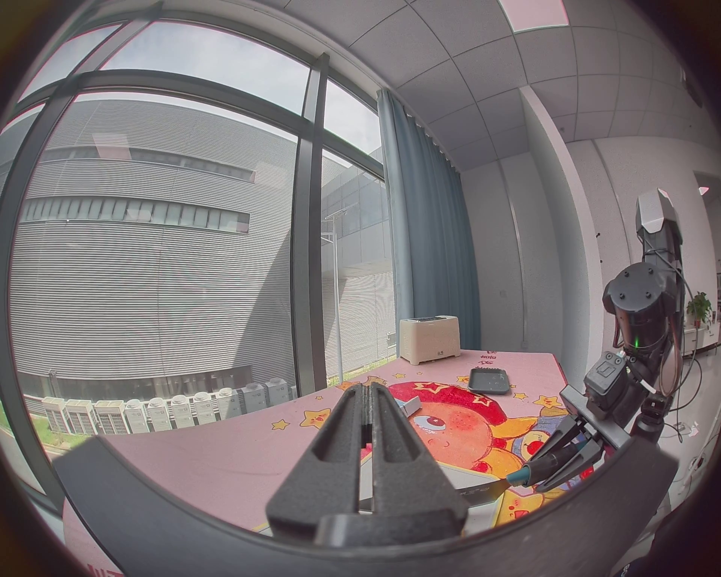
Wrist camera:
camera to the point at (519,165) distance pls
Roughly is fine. ~82 in.
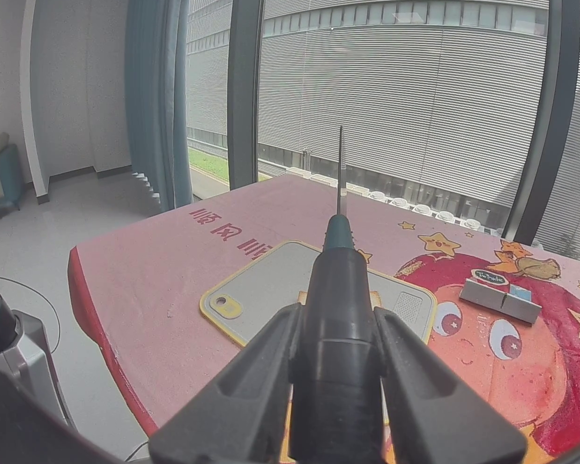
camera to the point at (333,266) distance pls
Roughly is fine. ~3 in.
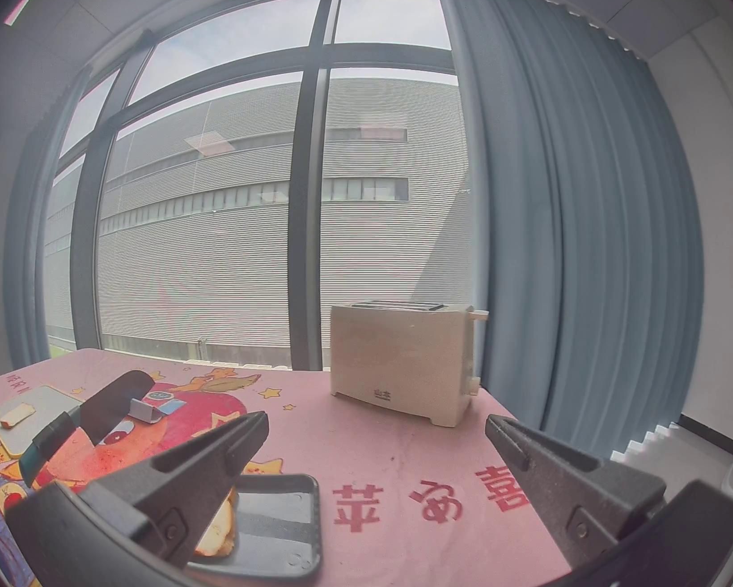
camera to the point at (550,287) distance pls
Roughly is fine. ~21 in.
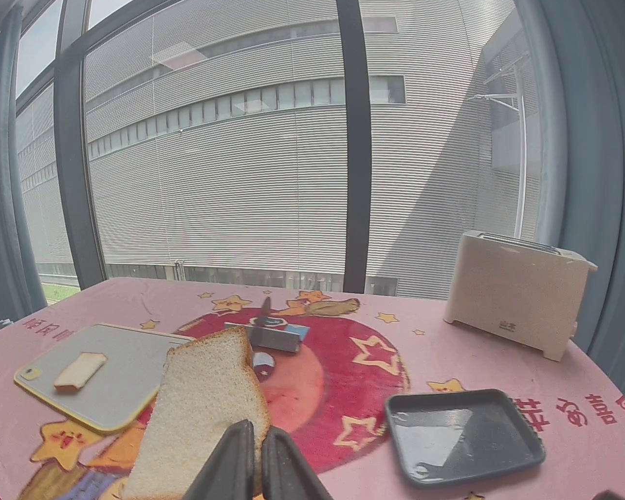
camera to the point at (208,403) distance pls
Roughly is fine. ~3 in.
